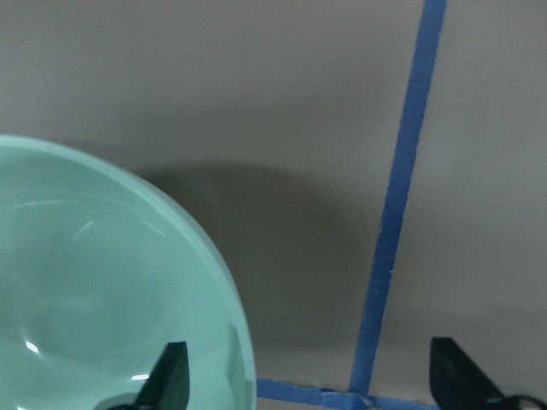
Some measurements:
Out of the spot at pixel (169, 372) and the spot at pixel (325, 52), the one further from the camera is the spot at pixel (325, 52).
The distance between the lens and the spot at pixel (365, 26) is 17 centimetres.
The estimated depth of the spot at pixel (134, 319) from the camera is 18 centimetres.
The z-distance from the camera to the spot at pixel (385, 53) is 17 centimetres.
In this image, the depth of the spot at pixel (44, 101) is roughly 18 centimetres.
By my estimate, the spot at pixel (200, 323) is 18 centimetres from the camera.
